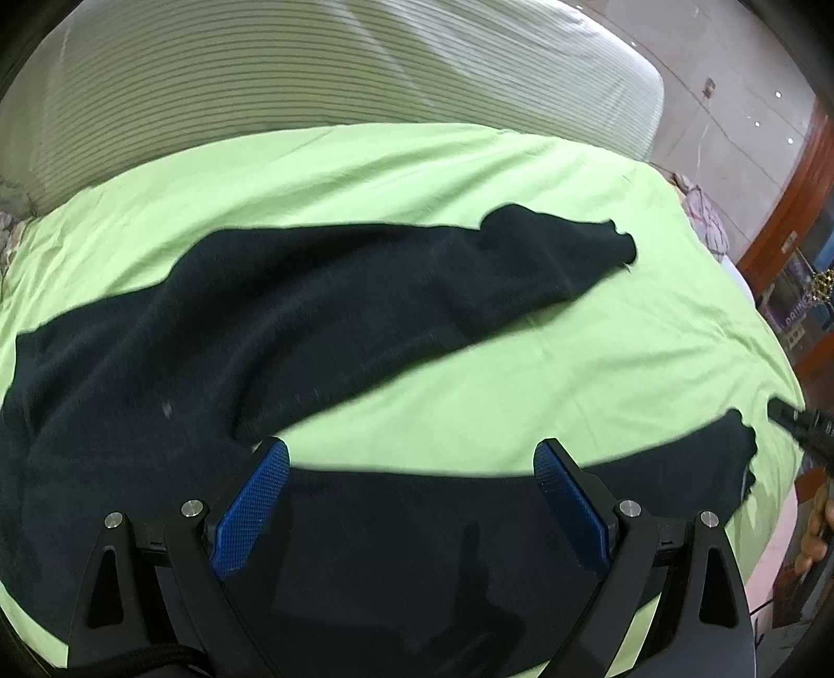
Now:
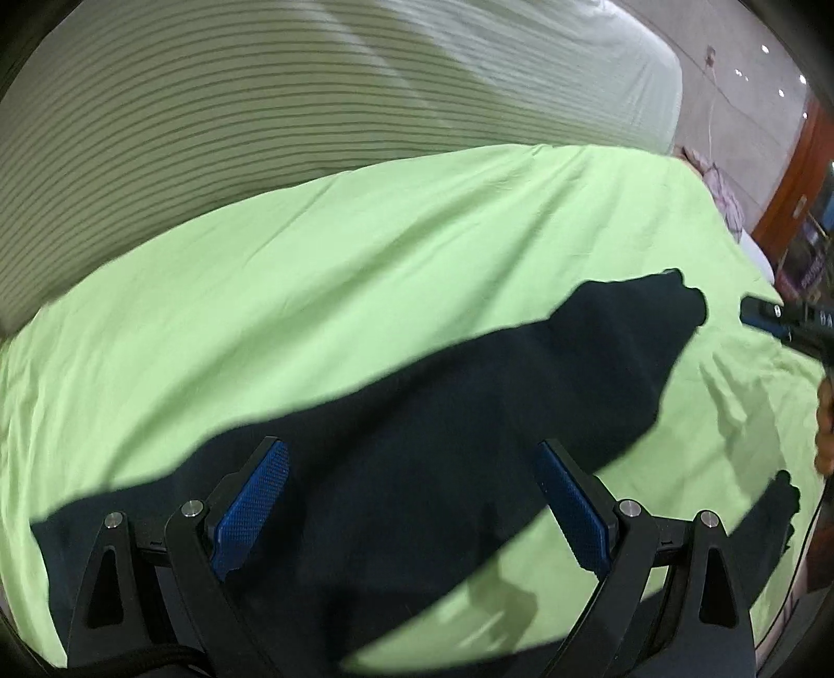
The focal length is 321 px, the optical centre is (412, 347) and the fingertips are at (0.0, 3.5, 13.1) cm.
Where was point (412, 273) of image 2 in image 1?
[378, 185]
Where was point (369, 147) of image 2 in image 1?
[364, 111]
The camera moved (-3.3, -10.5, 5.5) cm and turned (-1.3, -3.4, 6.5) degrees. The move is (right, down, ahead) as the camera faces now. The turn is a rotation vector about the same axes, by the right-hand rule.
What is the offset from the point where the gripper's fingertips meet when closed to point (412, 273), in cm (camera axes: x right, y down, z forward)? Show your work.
Same point in image 1: (378, 185)
Lens distortion: too large to triangulate
Estimated depth: about 22.0 cm
Right of the camera = (x - centre x) * depth / focal length = (412 - 412) * 22.0 / 321 = 0.0 cm
Down from the camera = (y - centre y) * depth / focal length = (273 - 347) * 22.0 / 321 = -5.1 cm
Offset = (right, down, depth) - fingertips = (0.0, -5.1, 22.0) - (0.0, 3.5, 13.1) = (0.0, -8.6, 8.9) cm
Between the fingers? no
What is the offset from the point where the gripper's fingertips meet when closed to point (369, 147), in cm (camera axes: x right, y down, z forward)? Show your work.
Same point in image 1: (364, 111)
Lens distortion: too large to triangulate
Estimated depth: about 26.4 cm
Right of the camera: about -4.2 cm
Down from the camera: about -19.3 cm
Offset = (right, down, depth) - fingertips = (-4.2, -19.3, 26.4) - (0.0, 3.5, 13.1) = (-4.2, -22.8, 13.3) cm
Between the fingers? no
